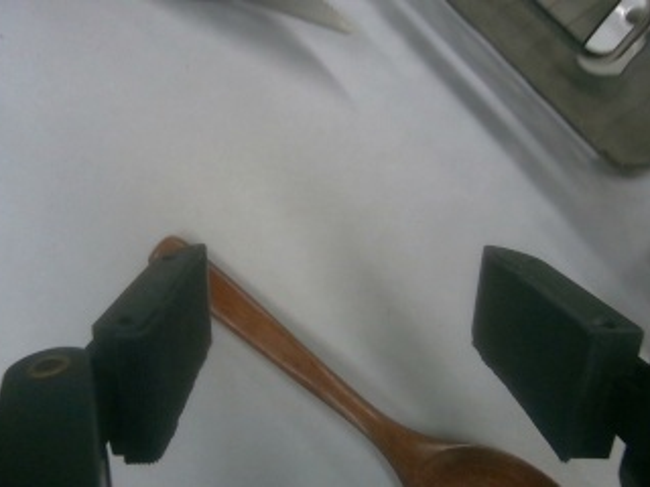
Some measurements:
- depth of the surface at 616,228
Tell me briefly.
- The surface at 616,228 is at a depth of 0.158 meters.
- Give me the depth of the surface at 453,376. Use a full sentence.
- Seen from the camera, the surface at 453,376 lies at a depth of 0.153 meters.
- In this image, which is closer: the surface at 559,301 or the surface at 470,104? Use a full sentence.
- Between the surface at 559,301 and the surface at 470,104, the one closer to the camera is the surface at 559,301.
